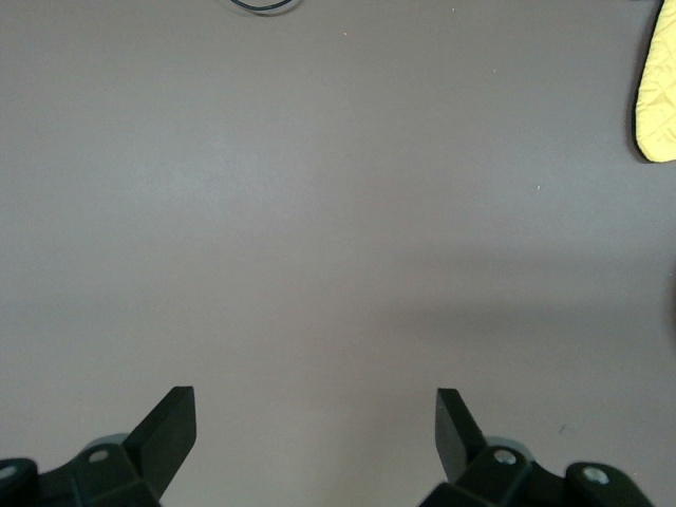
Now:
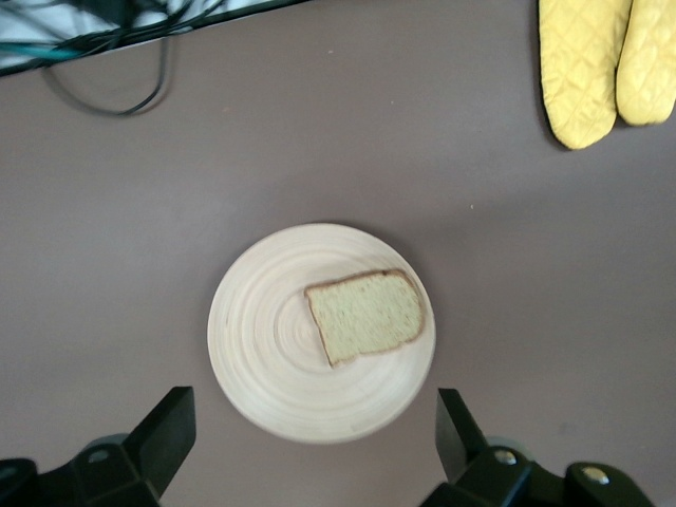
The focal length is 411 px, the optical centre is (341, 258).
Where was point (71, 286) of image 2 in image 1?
[158, 149]
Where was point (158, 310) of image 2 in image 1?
[227, 194]
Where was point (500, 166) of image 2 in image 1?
[575, 158]
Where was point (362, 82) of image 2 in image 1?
[473, 45]
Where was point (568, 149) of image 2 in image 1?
[647, 161]
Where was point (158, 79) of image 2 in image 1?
out of view
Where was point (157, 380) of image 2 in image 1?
[204, 259]
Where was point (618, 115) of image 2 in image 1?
out of view
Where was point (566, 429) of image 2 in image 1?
[565, 430]
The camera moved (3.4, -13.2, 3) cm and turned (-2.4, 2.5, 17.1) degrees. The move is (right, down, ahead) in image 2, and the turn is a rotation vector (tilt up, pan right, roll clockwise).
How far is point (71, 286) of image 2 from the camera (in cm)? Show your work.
Same point in image 1: (158, 149)
Lens distortion: small
With the camera's turn undone = (158, 149) rotated by (2.4, -2.5, -17.1) degrees = (107, 192)
Parallax in y = 192 - 286 = -94 px
Pixels from centre = 192 - 258 = -66 px
Depth = (focal length * move down - pixels from centre * move ahead) / parallax = (411 * (-13.2) - (-66) * 3) / (-94) = (-5425.2 - (-198)) / (-94) = -5227.2 / (-94) = 55.6 cm
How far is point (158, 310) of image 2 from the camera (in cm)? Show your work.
Same point in image 1: (227, 194)
Lens distortion: small
With the camera's turn undone = (227, 194) rotated by (2.4, -2.5, -17.1) degrees = (190, 215)
Parallax in y = 215 - 310 = -95 px
Pixels from centre = 215 - 258 = -43 px
Depth = (focal length * move down - pixels from centre * move ahead) / parallax = (411 * (-13.2) - (-43) * 3) / (-95) = (-5425.2 - (-129)) / (-95) = -5296.2 / (-95) = 55.7 cm
